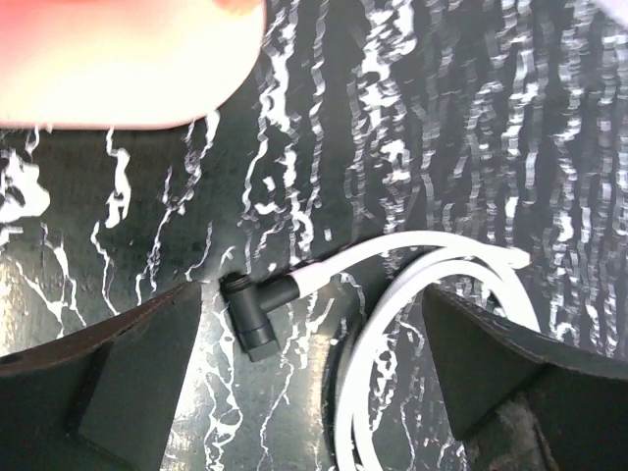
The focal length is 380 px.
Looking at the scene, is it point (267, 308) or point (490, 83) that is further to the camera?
point (490, 83)

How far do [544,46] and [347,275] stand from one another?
43.8 centimetres

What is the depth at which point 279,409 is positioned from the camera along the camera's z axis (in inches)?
12.41

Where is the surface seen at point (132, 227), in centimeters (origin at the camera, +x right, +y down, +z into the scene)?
(-12.7, -0.8, 26.4)

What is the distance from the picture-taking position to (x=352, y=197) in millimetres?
355

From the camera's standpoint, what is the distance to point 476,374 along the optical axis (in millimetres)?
100

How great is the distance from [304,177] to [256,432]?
21.3 centimetres

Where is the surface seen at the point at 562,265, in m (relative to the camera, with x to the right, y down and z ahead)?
(0.342, 0.036, 0.524)

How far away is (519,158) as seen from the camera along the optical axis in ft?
1.576

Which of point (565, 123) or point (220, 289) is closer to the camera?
point (220, 289)

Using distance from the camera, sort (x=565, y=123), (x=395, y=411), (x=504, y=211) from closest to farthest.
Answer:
1. (x=395, y=411)
2. (x=504, y=211)
3. (x=565, y=123)

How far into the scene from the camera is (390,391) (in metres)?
0.372

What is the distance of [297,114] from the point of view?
328 mm

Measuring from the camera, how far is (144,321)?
10.0 centimetres

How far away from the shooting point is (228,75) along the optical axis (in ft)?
0.891

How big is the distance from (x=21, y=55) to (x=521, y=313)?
1.683 ft

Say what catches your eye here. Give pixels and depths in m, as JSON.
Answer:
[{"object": "black elbow fitting", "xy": [257, 312], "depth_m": 0.285}]

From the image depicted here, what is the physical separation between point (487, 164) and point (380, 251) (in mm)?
198
